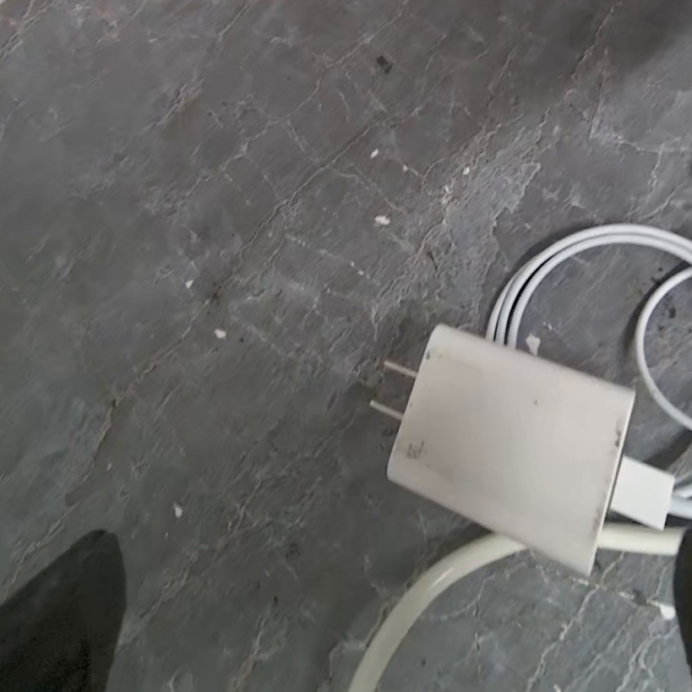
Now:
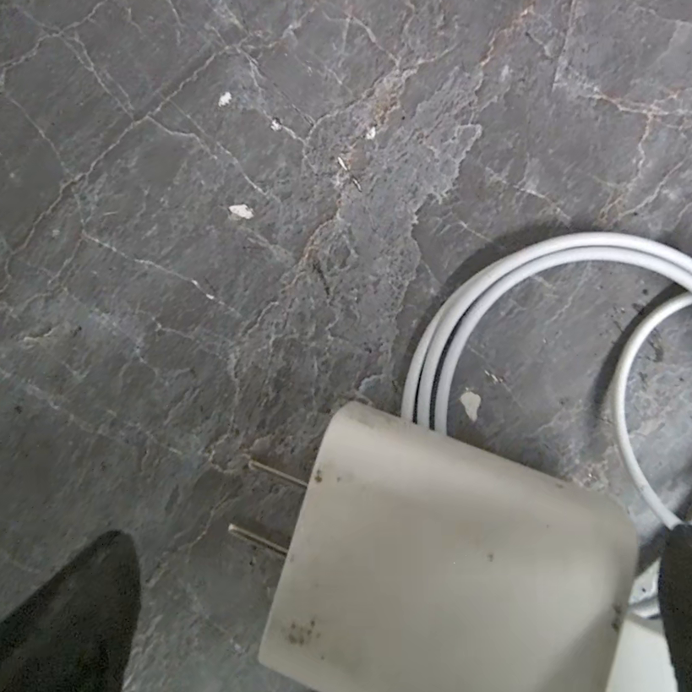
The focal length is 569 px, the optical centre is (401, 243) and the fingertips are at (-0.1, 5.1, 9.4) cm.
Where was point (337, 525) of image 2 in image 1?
[437, 385]
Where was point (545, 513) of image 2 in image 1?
[572, 381]
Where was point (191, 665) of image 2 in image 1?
[338, 512]
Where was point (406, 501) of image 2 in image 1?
[480, 369]
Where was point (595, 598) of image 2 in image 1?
[606, 431]
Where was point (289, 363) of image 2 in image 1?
[410, 315]
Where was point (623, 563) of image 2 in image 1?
[624, 412]
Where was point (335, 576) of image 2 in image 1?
[436, 415]
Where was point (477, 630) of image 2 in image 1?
[527, 450]
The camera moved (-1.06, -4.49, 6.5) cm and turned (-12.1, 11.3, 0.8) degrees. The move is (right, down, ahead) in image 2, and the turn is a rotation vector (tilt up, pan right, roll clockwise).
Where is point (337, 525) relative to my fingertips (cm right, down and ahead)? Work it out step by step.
Match in image 1: (437, 385)
Lens distortion: small
Without the rotation = (437, 385) rotated by (12.1, -11.3, -0.8) degrees = (326, 262)
Parallax in y = 262 - 525 = -263 px
Pixels from centre = 262 - 243 = 19 px
Depth = (focal length × move down - pixels from centre × move ahead) / parallax = (569 × (-4.49) - 19 × 6.5) / (-263) = (-2554.81 - 123.5) / (-263) = -2678.31 / (-263) = 10.2 cm
Right of the camera ≈ -1.2 cm
Down from the camera ≈ 4.7 cm
Offset = (right, down, depth) - fingertips = (-1.2, 4.7, 10.2) - (-0.1, 5.1, 9.4) = (-1.1, -0.4, 0.8) cm
Between the fingers? maybe
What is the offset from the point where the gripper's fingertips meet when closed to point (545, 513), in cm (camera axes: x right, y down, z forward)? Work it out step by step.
Match in image 1: (572, 381)
Lens distortion: small
Without the rotation = (572, 381) rotated by (12.1, -11.3, -0.8) degrees = (453, 254)
Parallax in y = 254 - 513 = -259 px
Pixels from centre = 254 - 243 = 11 px
Depth = (focal length × move down - pixels from centre × move ahead) / parallax = (569 × (-4.49) - 11 × 6.5) / (-259) = (-2554.81 - 71.5) / (-259) = -2626.31 / (-259) = 10.1 cm
Right of the camera ≈ 2.6 cm
Down from the camera ≈ 4.5 cm
Offset = (right, down, depth) - fingertips = (2.6, 4.5, 10.1) - (-0.1, 5.1, 9.4) = (2.7, -0.6, 0.7) cm
Between the fingers? maybe
